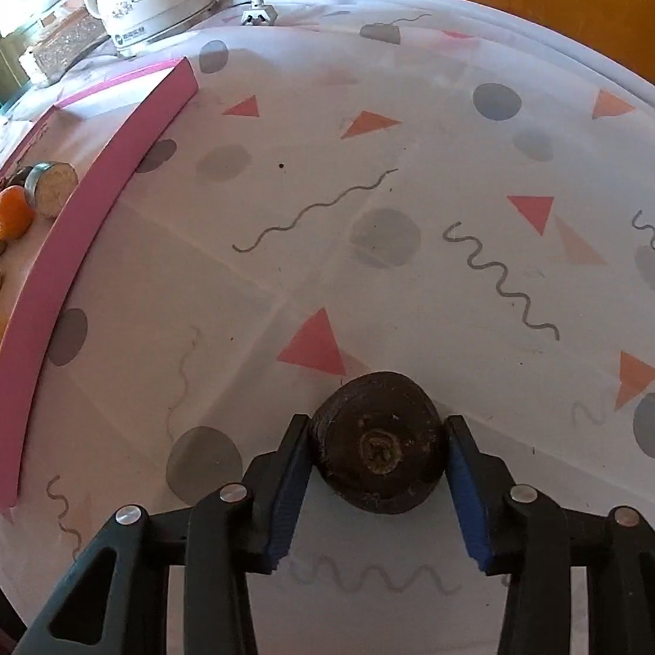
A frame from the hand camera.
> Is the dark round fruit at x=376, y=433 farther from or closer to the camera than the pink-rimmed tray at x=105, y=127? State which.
closer
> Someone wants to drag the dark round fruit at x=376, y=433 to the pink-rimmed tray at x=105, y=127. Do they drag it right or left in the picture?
left
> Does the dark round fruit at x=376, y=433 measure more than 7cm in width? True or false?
false
